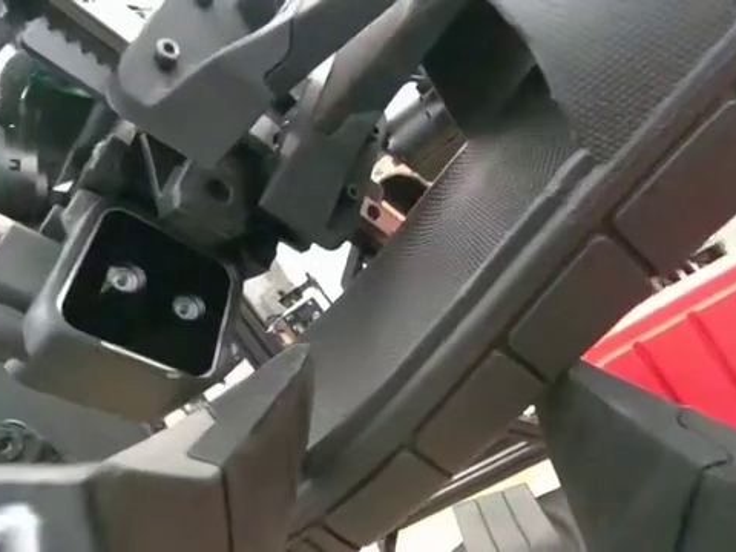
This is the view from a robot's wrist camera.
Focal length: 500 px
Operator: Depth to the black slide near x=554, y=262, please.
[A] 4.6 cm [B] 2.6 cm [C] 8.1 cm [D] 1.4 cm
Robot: C
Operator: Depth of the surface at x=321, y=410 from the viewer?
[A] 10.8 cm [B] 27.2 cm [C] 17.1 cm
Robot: A
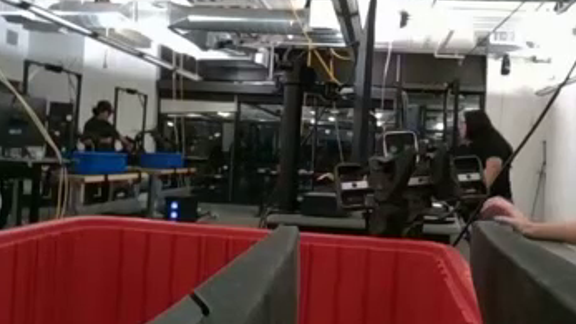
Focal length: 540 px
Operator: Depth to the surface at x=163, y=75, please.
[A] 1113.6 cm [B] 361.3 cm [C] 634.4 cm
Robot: C
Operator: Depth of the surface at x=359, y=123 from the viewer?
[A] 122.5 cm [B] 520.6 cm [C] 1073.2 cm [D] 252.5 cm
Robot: A
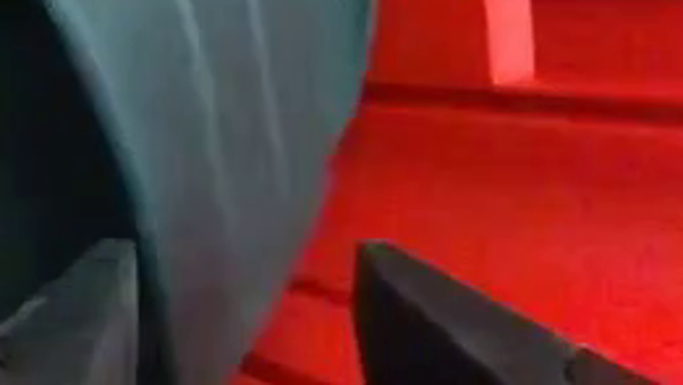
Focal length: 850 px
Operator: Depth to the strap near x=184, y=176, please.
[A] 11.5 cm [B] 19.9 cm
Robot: A
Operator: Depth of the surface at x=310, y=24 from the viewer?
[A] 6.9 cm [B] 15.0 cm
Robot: B
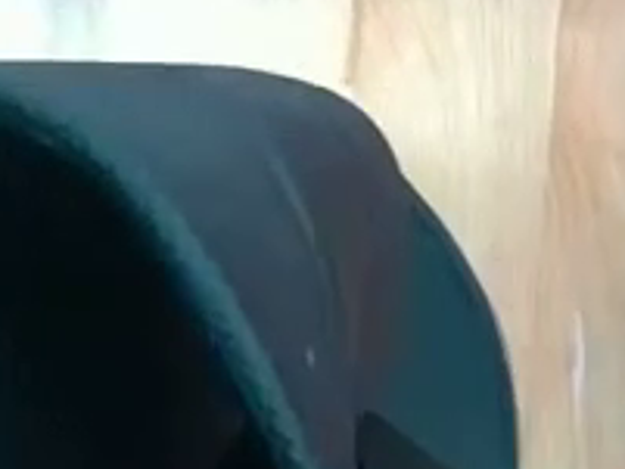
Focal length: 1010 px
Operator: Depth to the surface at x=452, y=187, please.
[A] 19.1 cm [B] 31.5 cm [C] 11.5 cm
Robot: A
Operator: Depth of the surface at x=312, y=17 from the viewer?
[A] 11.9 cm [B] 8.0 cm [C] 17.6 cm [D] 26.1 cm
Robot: C
